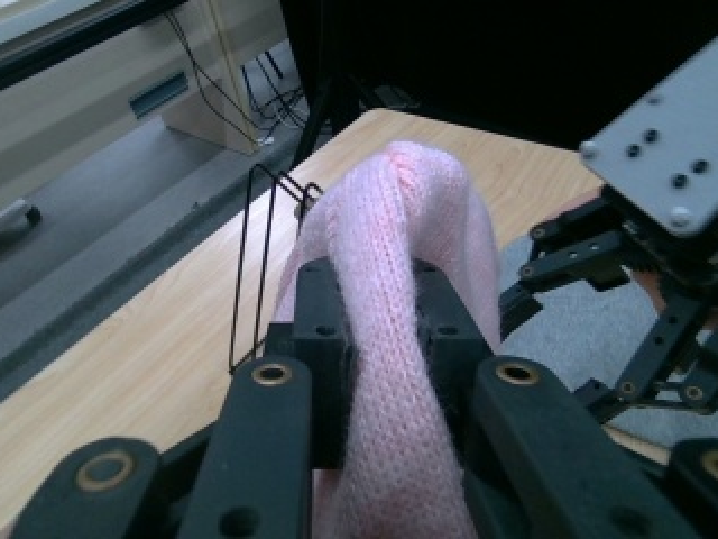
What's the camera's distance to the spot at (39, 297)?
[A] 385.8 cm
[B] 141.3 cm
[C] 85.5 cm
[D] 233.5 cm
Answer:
[B] 141.3 cm
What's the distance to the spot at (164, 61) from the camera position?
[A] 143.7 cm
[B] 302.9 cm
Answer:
[A] 143.7 cm
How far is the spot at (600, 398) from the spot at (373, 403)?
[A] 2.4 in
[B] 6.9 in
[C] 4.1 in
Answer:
[B] 6.9 in
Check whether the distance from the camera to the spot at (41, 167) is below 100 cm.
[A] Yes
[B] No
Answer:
[B] No
